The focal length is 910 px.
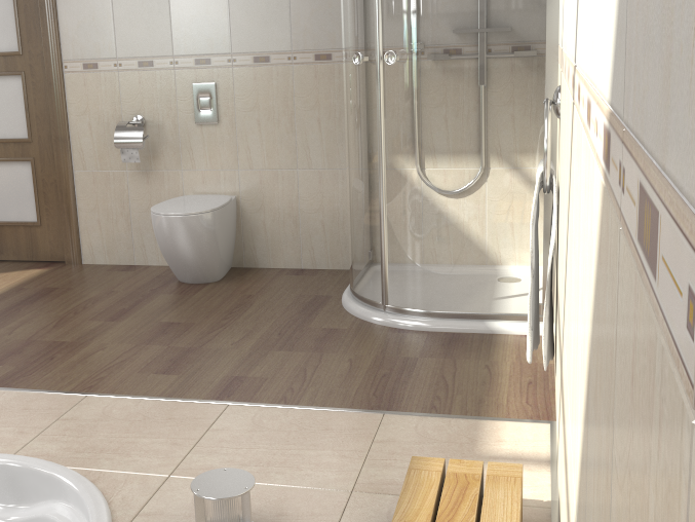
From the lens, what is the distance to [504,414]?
9.10ft

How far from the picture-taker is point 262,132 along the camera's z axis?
14.5ft

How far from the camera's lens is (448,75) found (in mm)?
3332

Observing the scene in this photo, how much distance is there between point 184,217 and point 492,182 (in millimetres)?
1446

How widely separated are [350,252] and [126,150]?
4.41 ft

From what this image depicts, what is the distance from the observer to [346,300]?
3.88 m

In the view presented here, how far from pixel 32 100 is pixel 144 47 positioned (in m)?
0.70

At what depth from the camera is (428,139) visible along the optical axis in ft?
11.2

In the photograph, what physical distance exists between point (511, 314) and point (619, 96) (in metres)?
2.94

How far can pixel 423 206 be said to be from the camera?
3474 mm

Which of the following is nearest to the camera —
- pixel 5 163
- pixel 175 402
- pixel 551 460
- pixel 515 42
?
pixel 551 460

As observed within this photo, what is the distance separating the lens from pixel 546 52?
324 centimetres

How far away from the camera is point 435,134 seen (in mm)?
3393

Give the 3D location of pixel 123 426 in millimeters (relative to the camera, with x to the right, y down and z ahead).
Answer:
(-681, 504, 2751)

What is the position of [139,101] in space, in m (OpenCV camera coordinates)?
(-1.05, -0.80, 4.52)

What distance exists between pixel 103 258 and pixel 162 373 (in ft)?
5.79

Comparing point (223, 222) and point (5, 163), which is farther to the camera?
point (5, 163)

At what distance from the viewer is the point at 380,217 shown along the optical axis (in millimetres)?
3578

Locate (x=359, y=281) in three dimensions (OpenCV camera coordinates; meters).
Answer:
(0.05, 0.08, 3.79)

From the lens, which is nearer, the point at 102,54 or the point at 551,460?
the point at 551,460

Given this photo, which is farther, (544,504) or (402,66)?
(402,66)

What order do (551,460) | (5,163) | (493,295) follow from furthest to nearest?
(5,163) → (493,295) → (551,460)

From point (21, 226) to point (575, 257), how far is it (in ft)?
13.4
